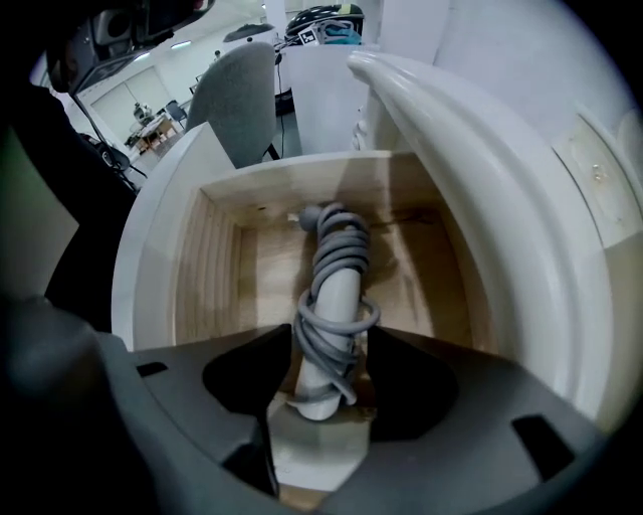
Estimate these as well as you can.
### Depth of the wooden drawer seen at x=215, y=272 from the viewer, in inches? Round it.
Around 5 in.

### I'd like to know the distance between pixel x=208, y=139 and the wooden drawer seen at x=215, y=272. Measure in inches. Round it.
I get 6 in.

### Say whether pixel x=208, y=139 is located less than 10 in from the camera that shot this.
Yes.

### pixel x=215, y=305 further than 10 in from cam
No.

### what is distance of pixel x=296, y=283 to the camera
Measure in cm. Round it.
Pixel x=296, y=283 sits about 15 cm away.

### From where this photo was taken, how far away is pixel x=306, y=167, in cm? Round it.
About 10 cm from the camera.

